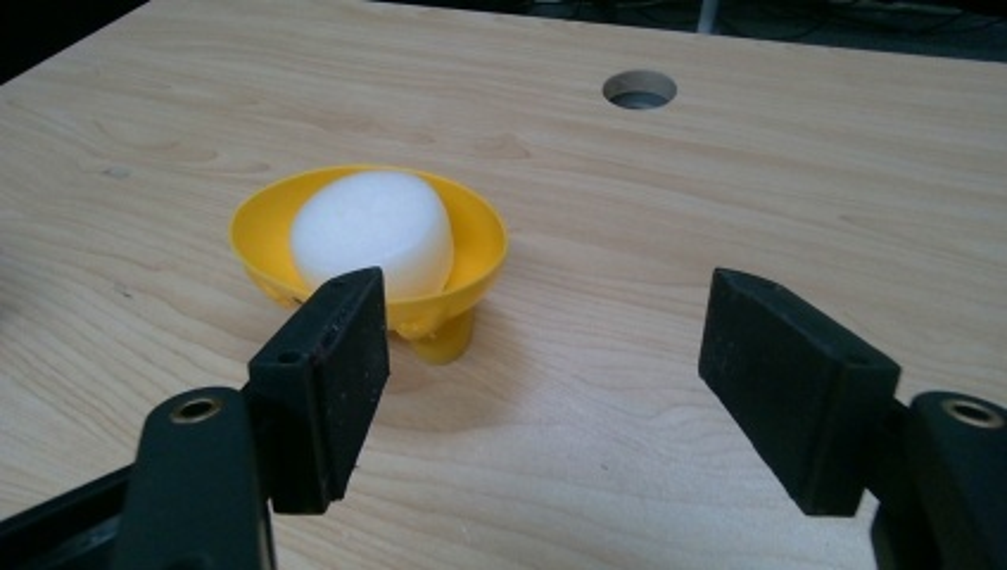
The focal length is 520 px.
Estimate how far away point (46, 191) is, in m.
0.358
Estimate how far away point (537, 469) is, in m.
0.201
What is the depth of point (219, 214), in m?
0.319
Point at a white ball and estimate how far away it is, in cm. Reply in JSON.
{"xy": [371, 222], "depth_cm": 20.2}
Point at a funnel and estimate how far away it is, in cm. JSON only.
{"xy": [428, 319], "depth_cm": 19.6}
